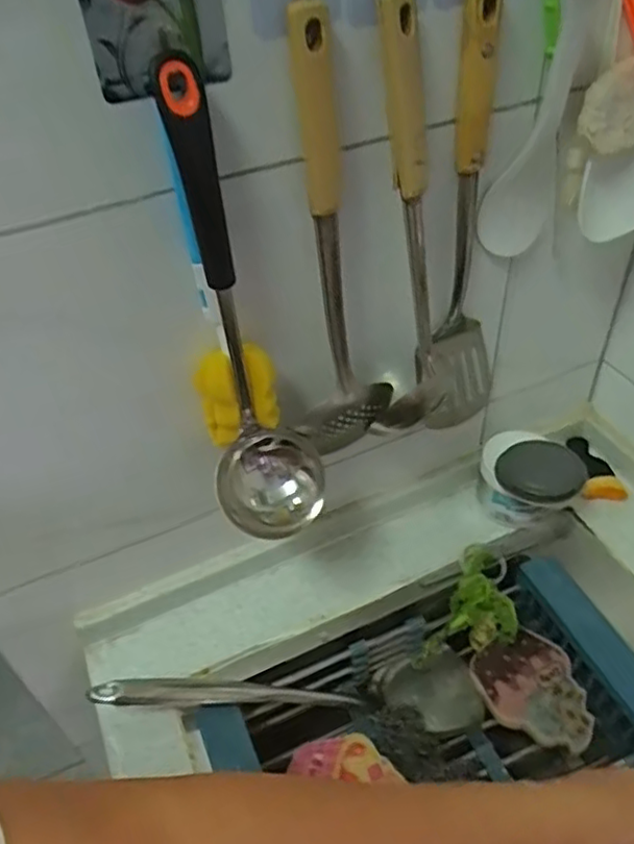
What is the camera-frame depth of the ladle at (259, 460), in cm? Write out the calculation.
Opposite edges: (155, 70), (300, 532)
Physical size across the line of sight ~ 32.0 cm
Size in pixels = sqrt((300 - 155)**2 + (532 - 70)**2) = 484 px
Focal length ~ 680 px
Distance = focal length * physical size / size in pixels = 680 * 32.0 / 484 = 45.0 cm
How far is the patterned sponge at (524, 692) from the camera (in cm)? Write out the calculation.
Opposite edges: (518, 633), (584, 751)
Physical size across the line of sight ~ 12.8 cm
Size in pixels = sqrt((584 - 518)**2 + (751 - 633)**2) = 135 px
Distance = focal length * physical size / size in pixels = 680 * 12.8 / 135 = 64.5 cm
